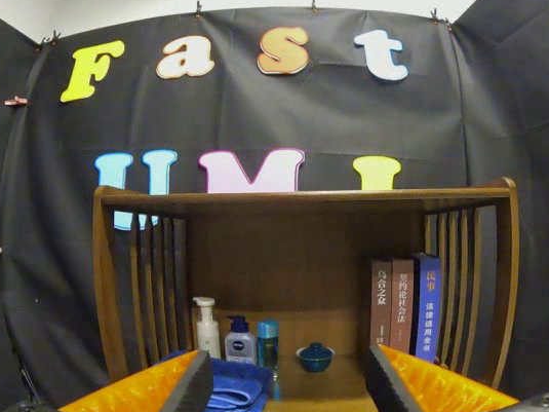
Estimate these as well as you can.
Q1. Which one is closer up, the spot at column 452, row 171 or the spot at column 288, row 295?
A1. The spot at column 288, row 295 is nearer.

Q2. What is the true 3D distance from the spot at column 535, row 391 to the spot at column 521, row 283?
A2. My estimate is 16.8 inches.

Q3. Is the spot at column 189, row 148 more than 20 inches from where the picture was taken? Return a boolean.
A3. true

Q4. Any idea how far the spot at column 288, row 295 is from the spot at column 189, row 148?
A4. Roughly 26.9 inches.

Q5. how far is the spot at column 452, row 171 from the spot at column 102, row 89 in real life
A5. About 54.3 inches.

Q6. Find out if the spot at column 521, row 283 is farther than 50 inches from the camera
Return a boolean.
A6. false

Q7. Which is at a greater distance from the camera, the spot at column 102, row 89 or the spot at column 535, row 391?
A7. The spot at column 102, row 89 lies farther out.

